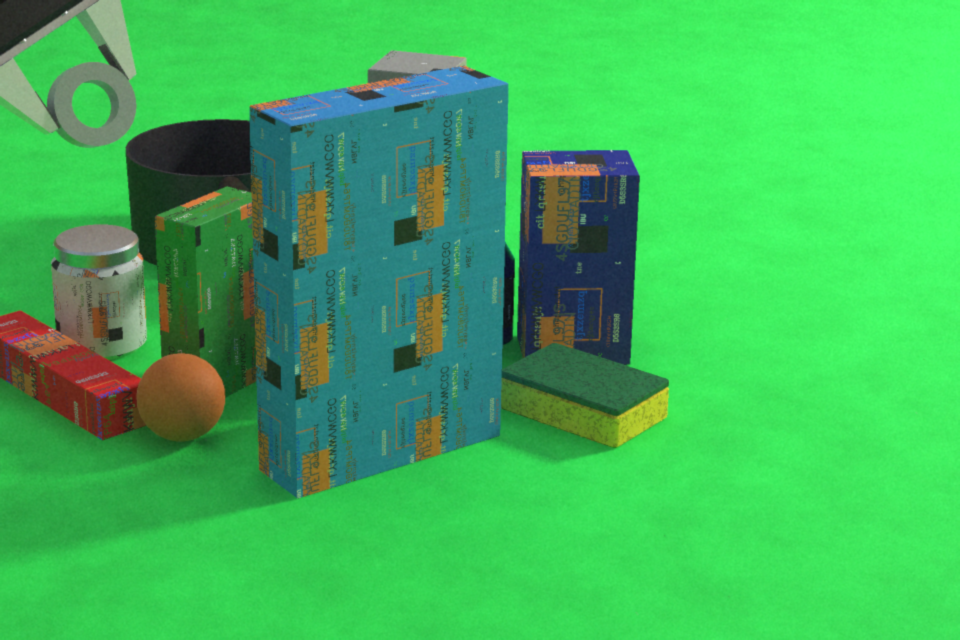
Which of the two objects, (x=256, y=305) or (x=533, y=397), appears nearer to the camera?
(x=256, y=305)

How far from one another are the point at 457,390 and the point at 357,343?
4.24 inches

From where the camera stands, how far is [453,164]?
148.3 centimetres

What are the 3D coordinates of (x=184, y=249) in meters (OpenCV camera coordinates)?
(-0.226, -0.054, 1.585)

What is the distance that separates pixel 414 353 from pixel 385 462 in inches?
3.39

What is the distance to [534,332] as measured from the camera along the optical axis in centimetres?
170.8

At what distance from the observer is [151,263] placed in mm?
1917

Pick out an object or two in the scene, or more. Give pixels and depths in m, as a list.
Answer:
- jar (100, 289): 1.685 m
- sponge (584, 394): 1.593 m

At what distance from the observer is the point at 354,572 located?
4.607 feet

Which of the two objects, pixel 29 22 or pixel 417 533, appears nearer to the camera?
pixel 29 22

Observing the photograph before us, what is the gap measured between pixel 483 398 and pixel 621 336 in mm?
187

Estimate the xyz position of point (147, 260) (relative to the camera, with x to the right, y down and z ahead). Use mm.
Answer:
(-308, -55, 1920)

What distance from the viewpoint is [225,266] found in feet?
5.293

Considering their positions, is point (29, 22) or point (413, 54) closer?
point (29, 22)

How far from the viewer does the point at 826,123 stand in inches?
92.49

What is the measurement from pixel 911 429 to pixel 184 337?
1.881ft

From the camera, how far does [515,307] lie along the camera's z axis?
1837 mm

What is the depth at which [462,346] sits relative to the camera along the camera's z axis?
1.545m
